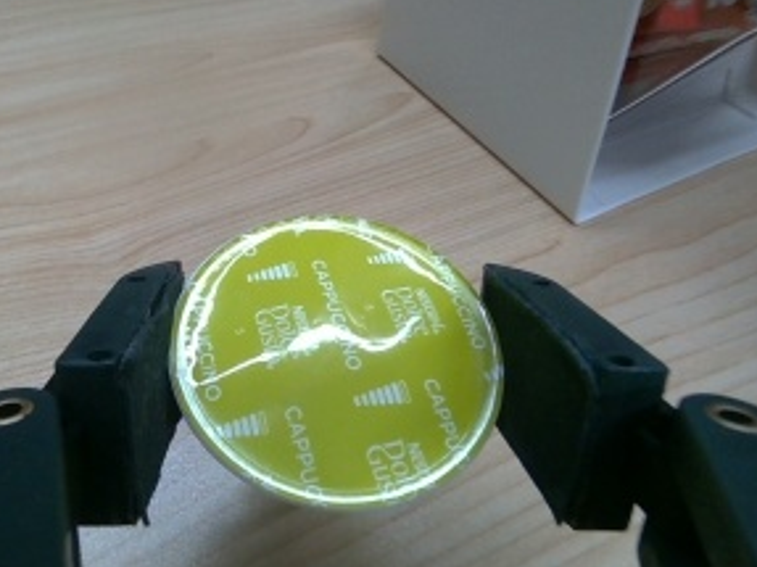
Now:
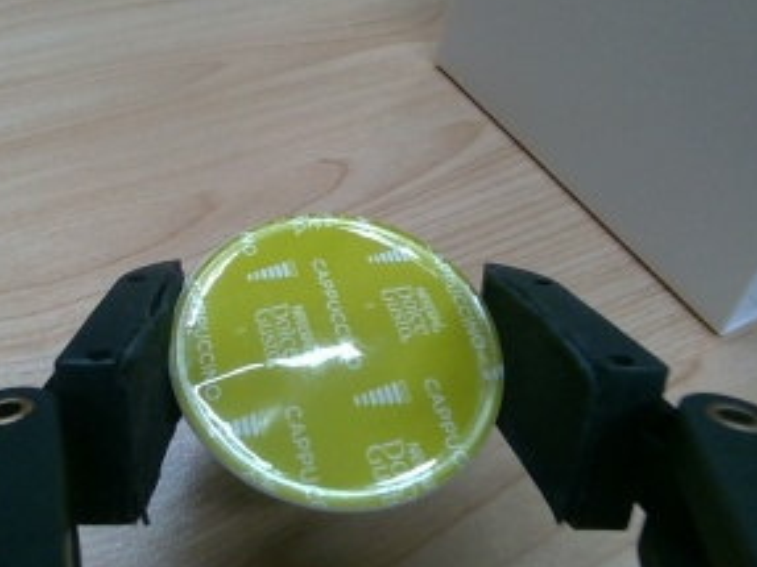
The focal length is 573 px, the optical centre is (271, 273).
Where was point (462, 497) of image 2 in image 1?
hidden
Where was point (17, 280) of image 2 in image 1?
[64, 195]
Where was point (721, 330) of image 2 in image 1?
[575, 220]
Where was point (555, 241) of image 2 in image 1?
[462, 168]
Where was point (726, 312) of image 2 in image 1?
[575, 201]
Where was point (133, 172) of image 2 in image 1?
[146, 126]
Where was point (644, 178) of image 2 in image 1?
[519, 116]
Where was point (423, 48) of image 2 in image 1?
[367, 43]
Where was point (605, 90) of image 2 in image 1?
[489, 56]
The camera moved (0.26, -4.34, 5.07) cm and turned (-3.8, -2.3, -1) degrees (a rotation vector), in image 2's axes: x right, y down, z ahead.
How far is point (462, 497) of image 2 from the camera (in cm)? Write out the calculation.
Same point in image 1: hidden, so can't triangulate
Estimated depth ≈ 11.7 cm
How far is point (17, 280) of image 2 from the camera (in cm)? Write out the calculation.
Same point in image 1: (64, 195)
Lens distortion: small
Without the rotation = (64, 195) rotated by (3.8, 2.3, 1) degrees = (89, 154)
Disparity in y = 154 - 280 = -126 px
Pixels from centre = 154 - 273 = -119 px
Depth = (focal length · move down - pixels from centre · move ahead) / disparity = (573 · (-4.34) - (-119) · 5.07) / (-126) = (-2486.82 - (-603.33)) / (-126) = -1883.49 / (-126) = 14.9 cm
